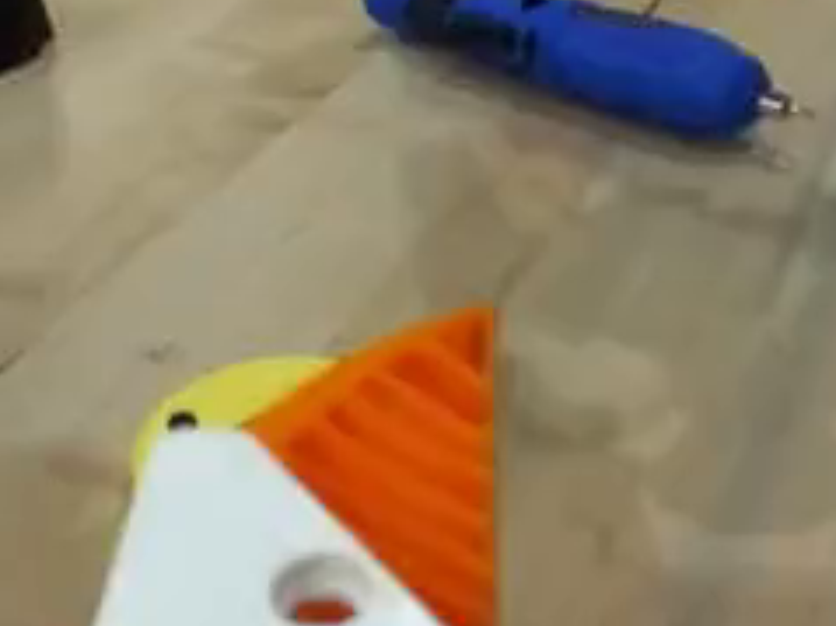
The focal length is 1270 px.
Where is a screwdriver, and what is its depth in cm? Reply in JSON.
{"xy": [652, 71], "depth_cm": 55.4}
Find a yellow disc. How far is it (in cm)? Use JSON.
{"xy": [225, 393], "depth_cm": 40.1}
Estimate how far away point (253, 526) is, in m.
0.142
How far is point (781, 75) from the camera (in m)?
0.628
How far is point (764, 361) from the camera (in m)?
0.448
